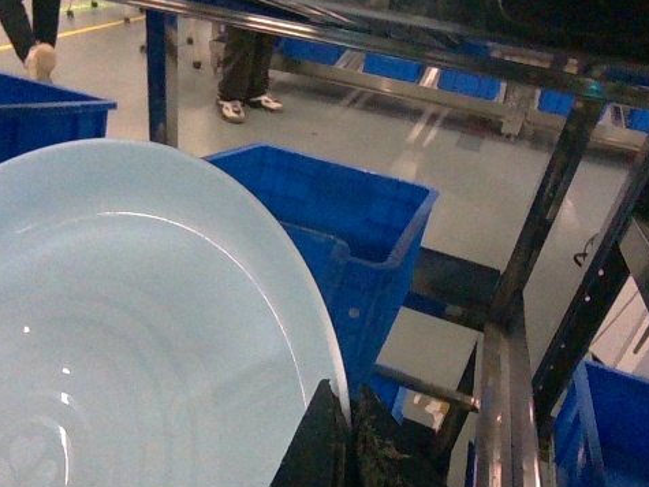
[request] Is it the case that the blue tray near x=376, y=303 lies farther from the camera than the spot at pixel x=179, y=245?
[1] No [2] Yes
[reply] [2] Yes
[request] I need the actual distance from the spot at pixel x=68, y=397 to the spot at pixel x=179, y=245, not the on-screen one.
[1] 24 mm [2] 50 mm
[reply] [2] 50 mm
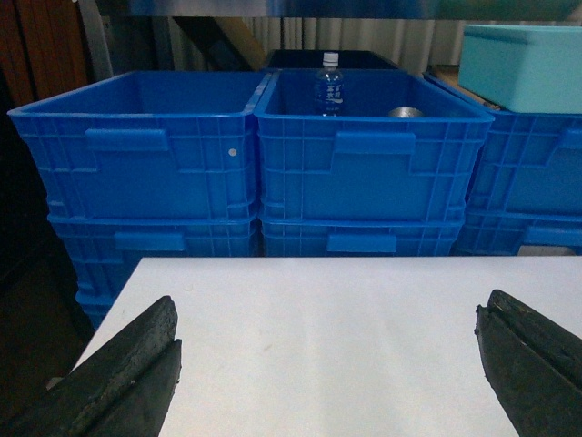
[request] Is it the case that the crates near x=373, y=164 lies farther from the camera than the bottle near x=329, y=84?
[1] No [2] Yes
[reply] [1] No
[request] I need the actual distance from the crates near x=373, y=164 to the bottle near x=329, y=84, not the on-screen one.
[1] 192 mm [2] 551 mm [3] 325 mm
[reply] [3] 325 mm
